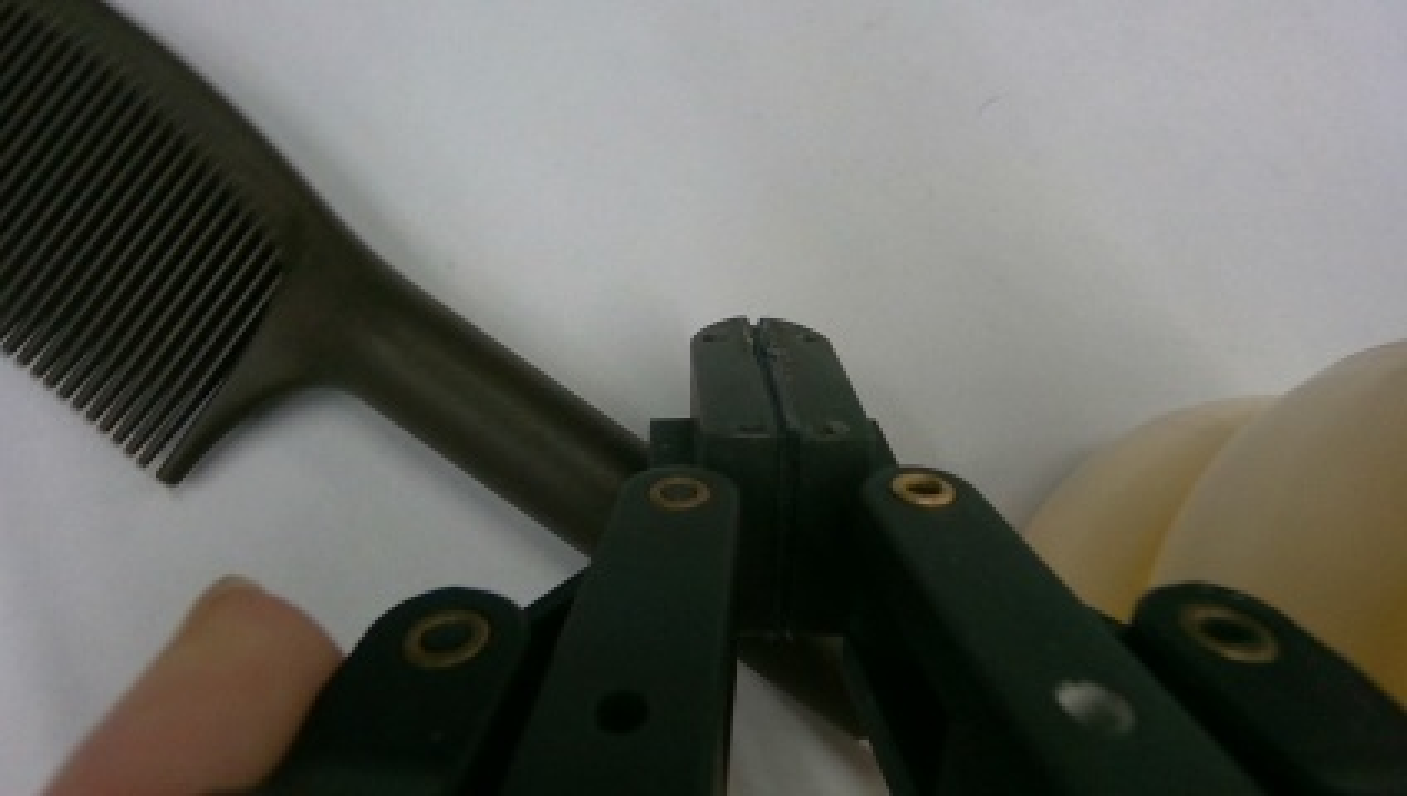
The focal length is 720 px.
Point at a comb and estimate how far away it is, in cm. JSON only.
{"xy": [197, 296], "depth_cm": 11.4}
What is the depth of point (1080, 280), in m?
0.145
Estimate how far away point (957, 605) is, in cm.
5.6
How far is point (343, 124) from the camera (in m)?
0.129
